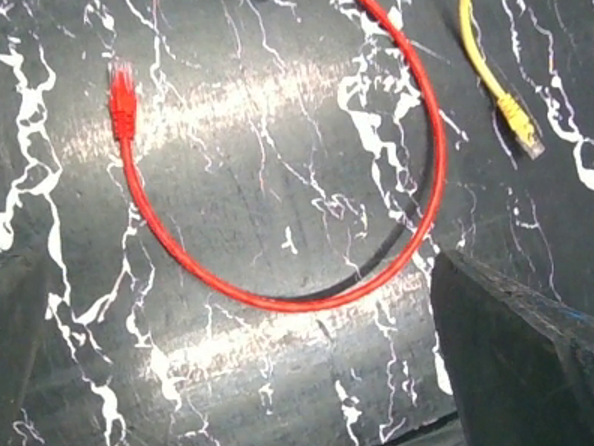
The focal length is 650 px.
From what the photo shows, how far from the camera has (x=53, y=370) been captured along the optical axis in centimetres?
34.3

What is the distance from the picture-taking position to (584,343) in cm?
9.4

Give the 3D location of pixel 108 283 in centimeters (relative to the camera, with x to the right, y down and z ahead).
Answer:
(-10.4, 3.3, 35.3)

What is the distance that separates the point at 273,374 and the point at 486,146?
198 millimetres

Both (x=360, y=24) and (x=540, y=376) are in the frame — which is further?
(x=360, y=24)

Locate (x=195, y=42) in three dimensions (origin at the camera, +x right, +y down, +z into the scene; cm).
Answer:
(-5.9, -10.5, 37.1)

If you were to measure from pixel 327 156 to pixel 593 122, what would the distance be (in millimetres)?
193

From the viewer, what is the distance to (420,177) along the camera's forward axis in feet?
1.347

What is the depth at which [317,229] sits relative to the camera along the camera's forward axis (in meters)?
0.390

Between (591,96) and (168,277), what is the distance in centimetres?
30.8

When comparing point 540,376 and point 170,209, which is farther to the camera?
point 170,209

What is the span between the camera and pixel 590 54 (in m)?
0.451

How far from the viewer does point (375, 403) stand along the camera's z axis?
397mm

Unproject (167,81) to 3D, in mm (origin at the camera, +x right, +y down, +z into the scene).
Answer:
(-75, -81, 365)

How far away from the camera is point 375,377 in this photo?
0.398m

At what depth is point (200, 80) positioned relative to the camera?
0.371m

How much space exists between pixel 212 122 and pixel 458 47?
0.559 ft

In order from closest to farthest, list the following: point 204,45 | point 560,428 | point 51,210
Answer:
point 560,428, point 51,210, point 204,45

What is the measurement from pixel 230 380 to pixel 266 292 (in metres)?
0.054

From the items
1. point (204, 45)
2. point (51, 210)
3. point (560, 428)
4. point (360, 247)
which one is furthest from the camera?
point (360, 247)

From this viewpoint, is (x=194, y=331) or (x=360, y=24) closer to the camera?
(x=194, y=331)

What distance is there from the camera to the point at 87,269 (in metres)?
0.350

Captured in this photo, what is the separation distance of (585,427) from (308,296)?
0.301 meters
